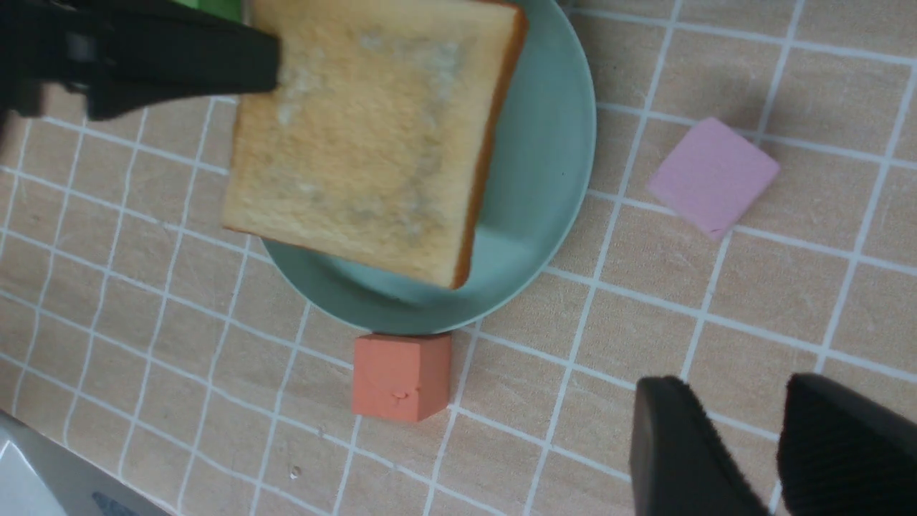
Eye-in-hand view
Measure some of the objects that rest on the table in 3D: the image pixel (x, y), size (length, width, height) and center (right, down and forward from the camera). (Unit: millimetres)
orange block: [395, 378], [38, 37, 35], [-25, 55, 310] mm

